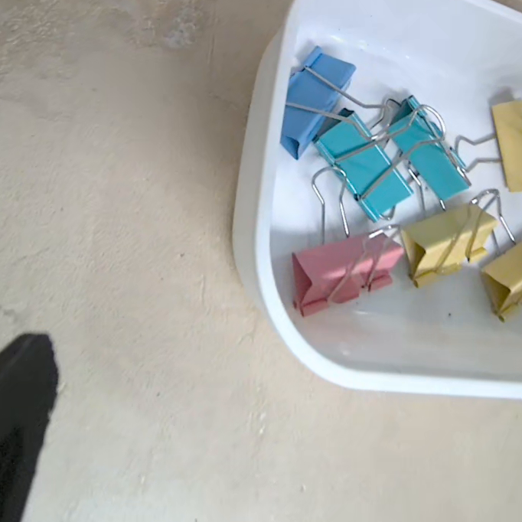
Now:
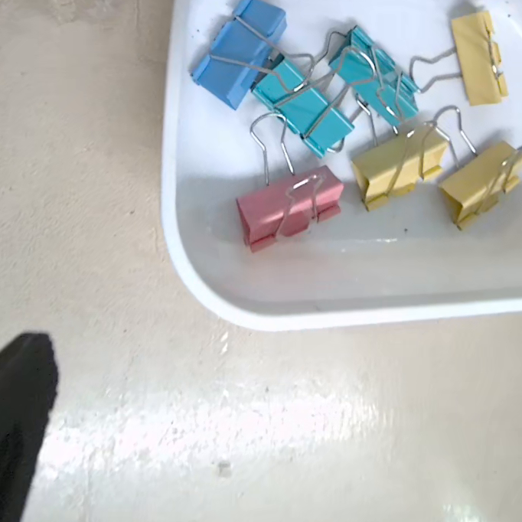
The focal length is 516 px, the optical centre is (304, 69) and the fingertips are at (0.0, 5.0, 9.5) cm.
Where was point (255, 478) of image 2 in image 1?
out of view
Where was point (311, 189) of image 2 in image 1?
[380, 245]
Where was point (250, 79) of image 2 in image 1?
[318, 128]
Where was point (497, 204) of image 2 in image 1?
out of view
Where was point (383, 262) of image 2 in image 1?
[432, 342]
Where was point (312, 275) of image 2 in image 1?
[363, 349]
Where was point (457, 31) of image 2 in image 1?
[498, 117]
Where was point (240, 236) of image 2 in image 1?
[292, 296]
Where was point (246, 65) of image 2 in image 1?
[318, 112]
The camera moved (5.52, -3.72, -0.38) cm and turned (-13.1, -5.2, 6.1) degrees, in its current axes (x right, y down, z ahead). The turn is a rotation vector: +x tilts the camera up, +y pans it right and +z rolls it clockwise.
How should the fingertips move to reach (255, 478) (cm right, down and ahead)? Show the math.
Same point in image 1: out of view, so can't triangulate
Estimated depth ≈ 25.3 cm
Right of the camera ≈ -2.4 cm
Down from the camera ≈ 18.9 cm
Offset = (right, down, depth) - fingertips = (-2.4, 18.9, 25.3) - (0.0, 5.0, 9.5) = (-2.4, 13.9, 15.8) cm
Between the fingers? no
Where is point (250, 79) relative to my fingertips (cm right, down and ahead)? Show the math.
Same point in image 1: (318, 128)
Lens distortion: small
Without the rotation = (318, 128) rotated by (13.1, 5.2, -6.1) degrees = (365, 5)
Shift in x = 365 - 250 = 115 px
Pixels from centre = 365 - 304 = 61 px
Depth = (focal length × move right - pixels from centre × move ahead) / shift = (516 × 5.52 - 61 × (-0.38)) / 115 = (2848.32 - (-23.18)) / 115 = 2871.5 / 115 = 25.0 cm
Right of the camera = (x - centre x) × depth / focal length = (250 - 304) × 25.0 / 516 = -2.6 cm
Down from the camera = (y - centre y) × depth / focal length = (79 - 69) × 25.0 / 516 = 0.5 cm
Offset = (right, down, depth) - fingertips = (-2.6, 0.5, 25.0) - (0.0, 5.0, 9.5) = (-2.6, -4.5, 15.5) cm
Between the fingers? no
